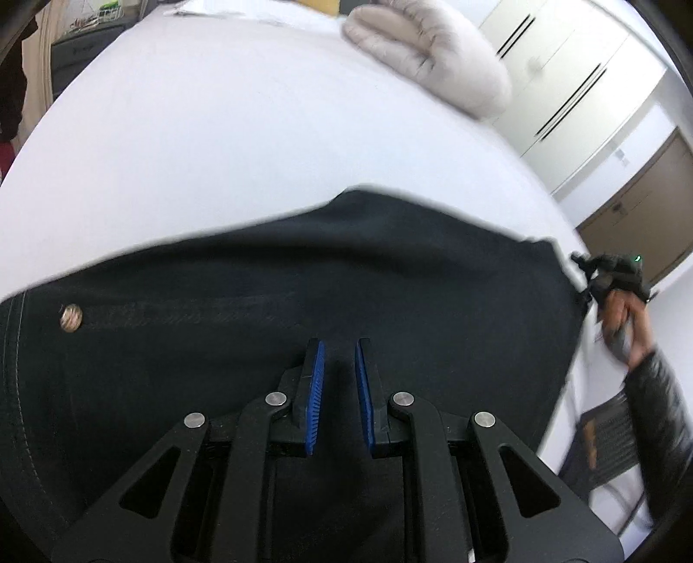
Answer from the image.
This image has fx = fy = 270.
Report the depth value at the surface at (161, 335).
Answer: ~11.1 cm
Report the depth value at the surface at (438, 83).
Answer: ~73.1 cm
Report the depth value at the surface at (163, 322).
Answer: ~11.4 cm
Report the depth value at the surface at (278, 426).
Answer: ~7.1 cm
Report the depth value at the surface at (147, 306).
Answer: ~11.4 cm
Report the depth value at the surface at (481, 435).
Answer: ~6.0 cm
